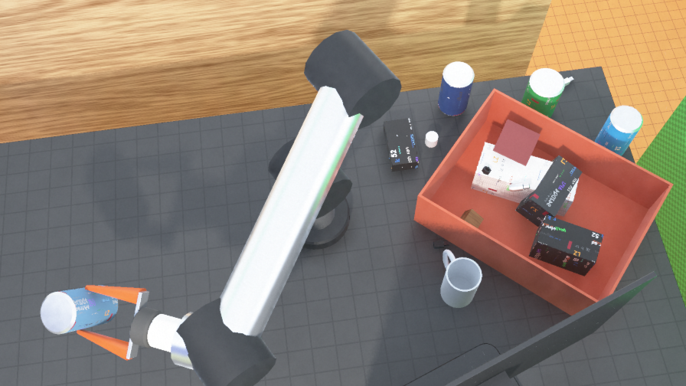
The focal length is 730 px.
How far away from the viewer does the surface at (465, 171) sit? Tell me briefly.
Looks like 1.58 m.
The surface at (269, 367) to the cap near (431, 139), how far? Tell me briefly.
I get 0.68 m.
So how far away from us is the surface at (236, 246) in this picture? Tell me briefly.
Roughly 1.52 m from the viewpoint.
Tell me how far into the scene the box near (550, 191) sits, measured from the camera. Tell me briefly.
Its depth is about 1.46 m.
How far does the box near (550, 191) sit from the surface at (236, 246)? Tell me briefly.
The distance is about 0.65 m.
